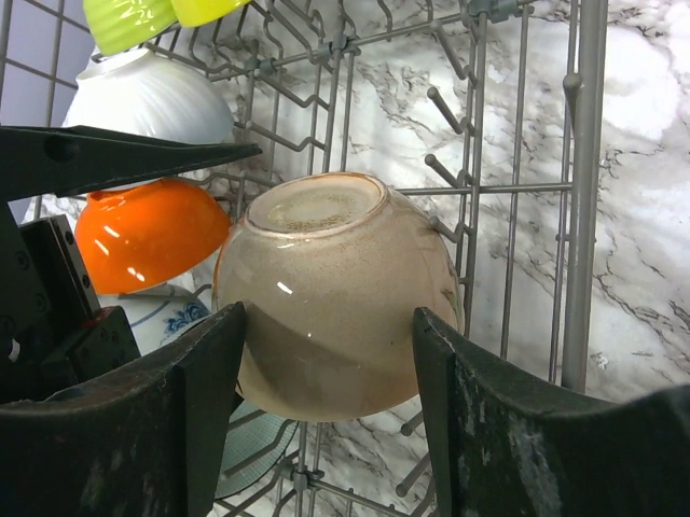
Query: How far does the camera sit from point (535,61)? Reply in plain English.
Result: The camera is 10.7 in from point (535,61).
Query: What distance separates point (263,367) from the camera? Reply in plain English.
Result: Maybe 5.9 in.
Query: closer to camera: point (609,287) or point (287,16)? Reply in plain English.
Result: Point (609,287) is nearer the lens.
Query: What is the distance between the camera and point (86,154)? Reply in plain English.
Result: It's 5.3 in away.
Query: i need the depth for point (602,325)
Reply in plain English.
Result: The camera is 9.5 in from point (602,325).
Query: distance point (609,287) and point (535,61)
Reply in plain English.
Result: I get 5.9 in.
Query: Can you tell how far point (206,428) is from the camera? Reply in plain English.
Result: 4.0 in or so.
